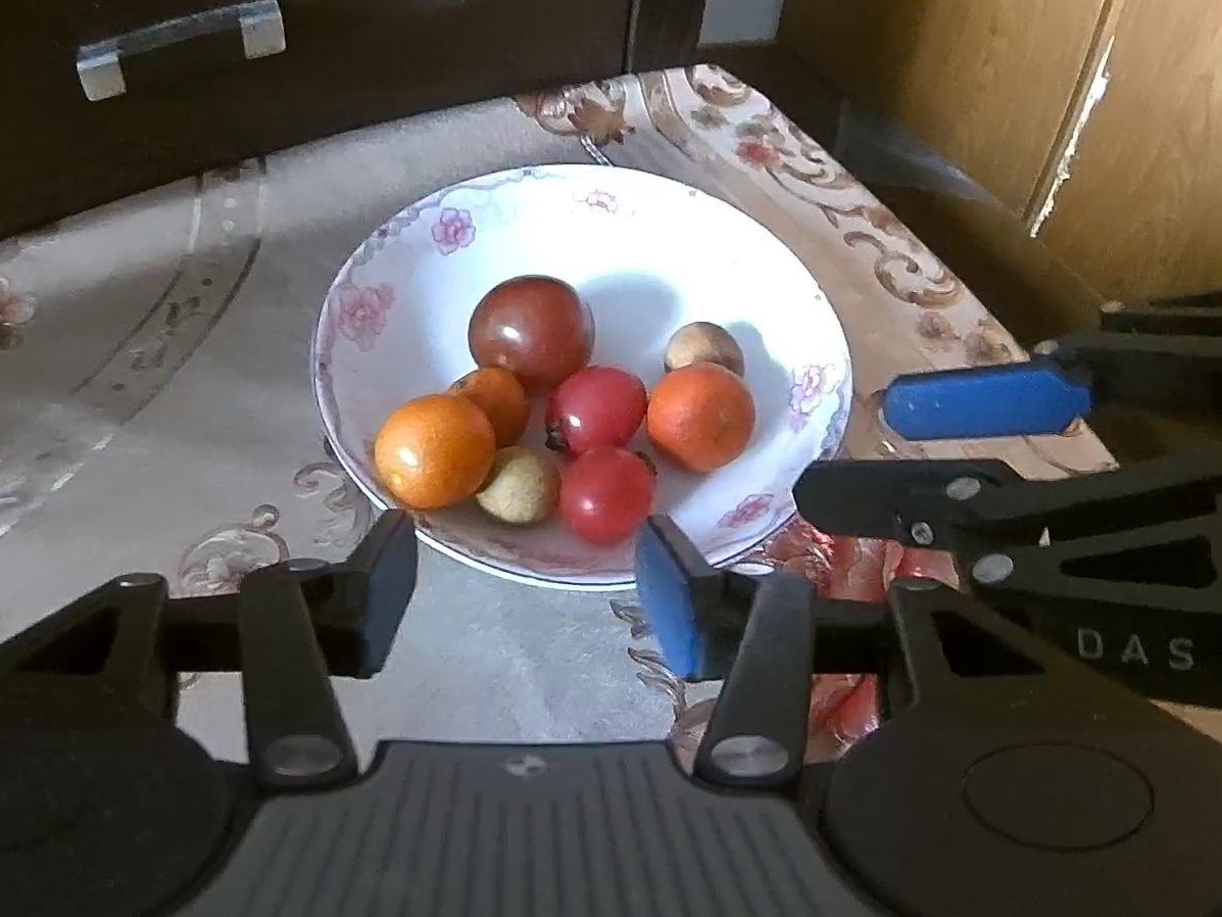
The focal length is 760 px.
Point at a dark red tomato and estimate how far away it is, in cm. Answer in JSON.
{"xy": [599, 406], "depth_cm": 23.6}
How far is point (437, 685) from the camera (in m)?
0.21
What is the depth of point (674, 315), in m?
0.30
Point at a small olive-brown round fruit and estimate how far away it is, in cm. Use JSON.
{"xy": [520, 493], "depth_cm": 22.0}
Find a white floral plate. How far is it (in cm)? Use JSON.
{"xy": [656, 254], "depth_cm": 30.7}
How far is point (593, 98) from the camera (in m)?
0.39
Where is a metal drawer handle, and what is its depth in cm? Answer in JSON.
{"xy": [259, 18], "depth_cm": 28.4}
